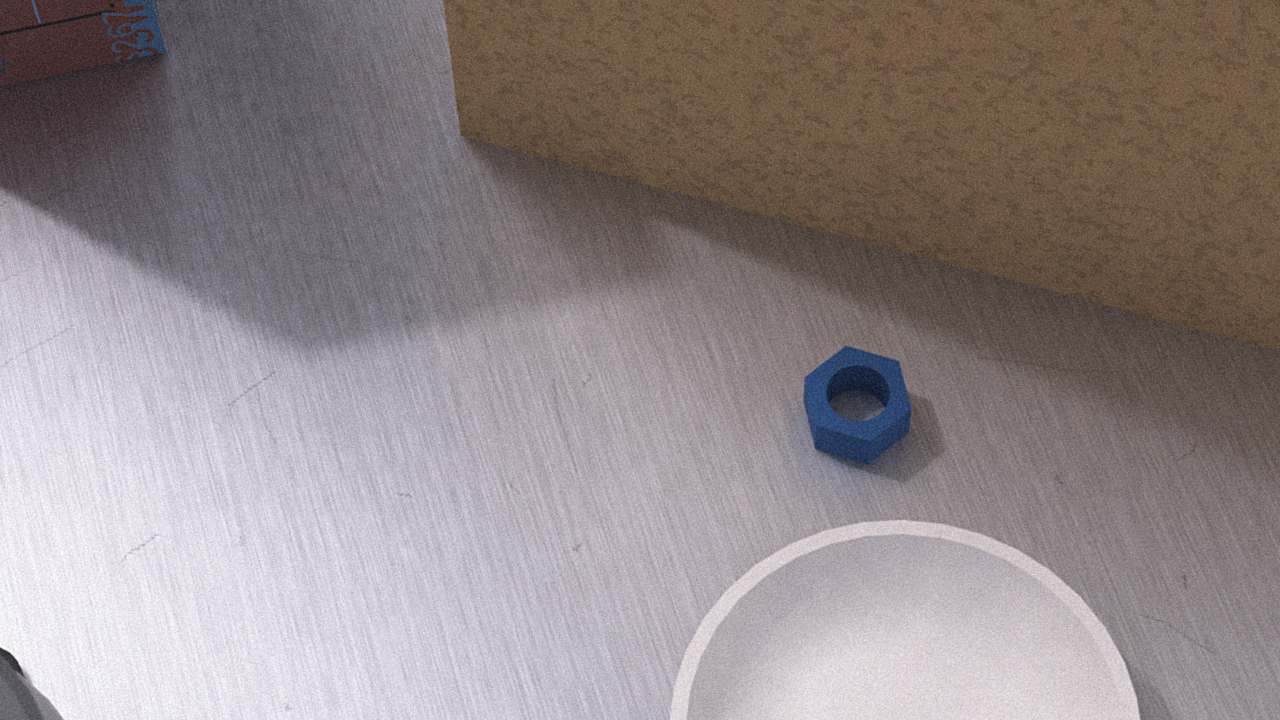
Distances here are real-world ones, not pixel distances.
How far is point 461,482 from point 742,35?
10.5 cm

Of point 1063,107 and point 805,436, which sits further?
point 805,436

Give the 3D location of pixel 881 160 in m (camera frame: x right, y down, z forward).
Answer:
(0.048, -0.040, 0.593)

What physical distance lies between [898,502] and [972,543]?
1.10 inches

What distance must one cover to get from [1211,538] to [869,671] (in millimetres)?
75

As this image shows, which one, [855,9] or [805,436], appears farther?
[805,436]

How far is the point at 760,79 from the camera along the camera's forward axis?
0.58 metres

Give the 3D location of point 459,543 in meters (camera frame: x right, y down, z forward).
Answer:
(-0.036, 0.036, 0.587)

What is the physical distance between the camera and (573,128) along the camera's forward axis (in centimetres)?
61.9

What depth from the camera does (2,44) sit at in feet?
2.07

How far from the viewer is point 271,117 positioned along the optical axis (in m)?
0.64

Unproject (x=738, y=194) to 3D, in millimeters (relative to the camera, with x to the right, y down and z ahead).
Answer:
(21, -34, 620)

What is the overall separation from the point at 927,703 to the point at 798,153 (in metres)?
0.12

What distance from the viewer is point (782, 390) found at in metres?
0.60

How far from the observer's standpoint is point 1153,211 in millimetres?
578

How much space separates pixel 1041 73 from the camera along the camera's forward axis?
1.810 ft

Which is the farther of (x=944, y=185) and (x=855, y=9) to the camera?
(x=944, y=185)

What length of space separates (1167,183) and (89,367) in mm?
220

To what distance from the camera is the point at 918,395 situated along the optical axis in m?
0.60

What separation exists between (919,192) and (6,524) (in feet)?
0.64

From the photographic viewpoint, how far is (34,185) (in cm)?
63.1
